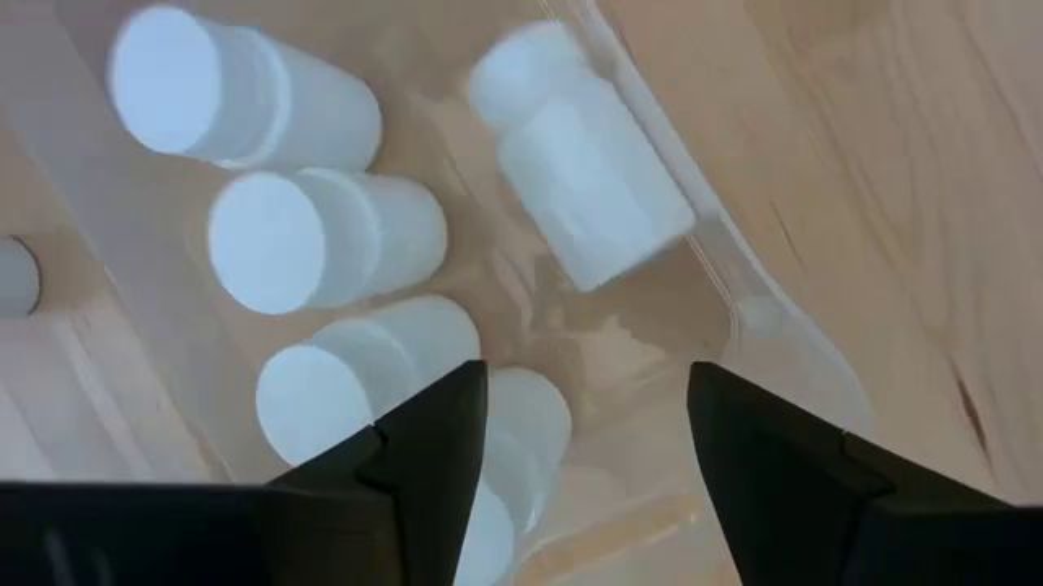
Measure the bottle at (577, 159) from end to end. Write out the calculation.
Actual size ≈ 7.4 cm
Opposite edges: (502, 41), (642, 261)
Size in pixels = √((642 − 502)² + (261 − 41)²) = 261 px
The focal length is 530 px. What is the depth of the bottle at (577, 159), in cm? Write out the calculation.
Depth = focal length × actual size ÷ size in pixels = 530 × 7.4 ÷ 261 = 15.0 cm
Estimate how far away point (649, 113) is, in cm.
18.0
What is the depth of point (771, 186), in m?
0.174
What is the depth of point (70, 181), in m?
0.238
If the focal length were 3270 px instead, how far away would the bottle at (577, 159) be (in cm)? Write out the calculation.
Depth = focal length × actual size ÷ size in pixels = 3270 × 7.4 ÷ 261 = 92.7 cm
